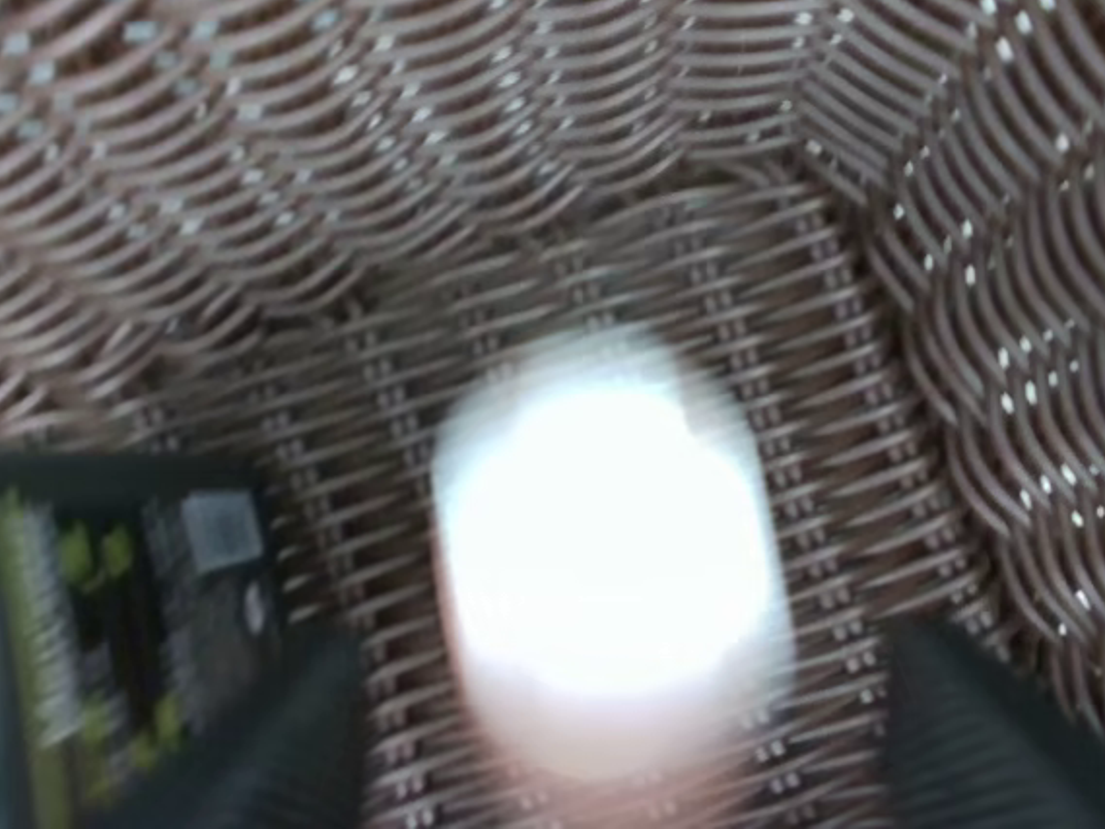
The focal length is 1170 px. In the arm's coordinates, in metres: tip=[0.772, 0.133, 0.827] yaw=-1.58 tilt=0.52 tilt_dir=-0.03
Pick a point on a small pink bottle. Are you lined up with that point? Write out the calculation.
Small pink bottle: at (610, 565)
Going straight down, the gripper lands at: (604, 593)
Error right in the image: about 0.001 m
Error up in the image: about 0.005 m
Image right, in the arm's axes = (cos(yaw), sin(yaw)) = (cos(-1.58), sin(-1.58)) = (-0.009, -1.000)
Image up, in the arm's axes = (-sin(yaw), cos(yaw)) = (1.000, -0.009)
Move = error right * image right + error up * image up = 0.001 * (-0.009, -1.000) + 0.005 * (1.000, -0.009) = (0.005, -0.001) m
Goal = tip + move = (0.772, 0.133) + (0.005, -0.001) = (0.777, 0.132) m
Distance to move = sqrt(0.005^2 + (-0.001)^2) = 0.005 m
Lined up (within 0.02 m)? 0.005 < 0.02, so yes
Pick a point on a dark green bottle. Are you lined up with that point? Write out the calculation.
Dark green bottle: at (129, 626)
Going straight down, the gripper lands at: (604, 593)
Error right in the image: about -0.059 m
Error up in the image: about 0.002 m
Image right, in the arm's axes = (cos(yaw), sin(yaw)) = (cos(-1.58), sin(-1.58)) = (-0.009, -1.000)
Image up, in the arm's axes = (-sin(yaw), cos(yaw)) = (1.000, -0.009)
Move = error right * image right + error up * image up = -0.059 * (-0.009, -1.000) + 0.002 * (1.000, -0.009) = (0.003, 0.059) m
Goal = tip + move = (0.772, 0.133) + (0.003, 0.059) = (0.775, 0.192) m
Distance to move = sqrt(0.003^2 + 0.059^2) = 0.059 m
Lined up (within 0.02 m)? 0.059 >= 0.02, so no
